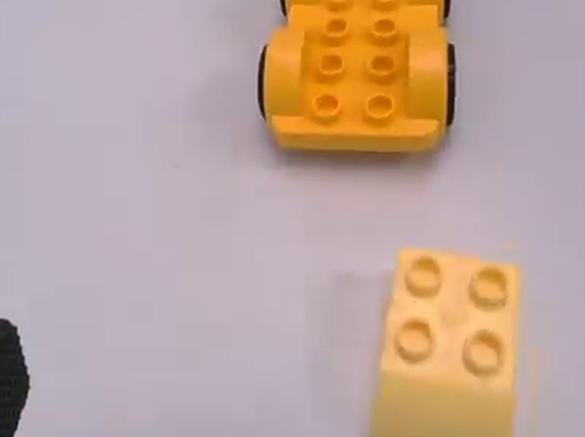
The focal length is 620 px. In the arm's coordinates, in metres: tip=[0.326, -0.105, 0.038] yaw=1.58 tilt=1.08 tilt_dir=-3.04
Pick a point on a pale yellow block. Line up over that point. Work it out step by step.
Pale yellow block: at (447, 375)
Going straight down, the gripper lands at: (366, 423)
Error right in the image ≈ 0.020 m
Error up in the image ≈ 0.007 m
Image right, in the arm's axes = (cos(yaw), sin(yaw)) = (cos(1.58), sin(1.58)) = (-0.009, 1.000)
Image up, in the arm's axes = (-sin(yaw), cos(yaw)) = (-1.000, -0.009)
Move = error right · image right + error up · image up = 0.020 · (-0.009, 1.000) + 0.007 · (-1.000, -0.009) = (-0.007, 0.020) m
New position = tip + move = (0.326, -0.105) + (-0.007, 0.020) = (0.319, -0.085) m
Distance to move = √((-0.007)² + 0.020²) = 0.021 m
Already lined up (within 0.02 m)? 0.021 ≥ 0.02, so no
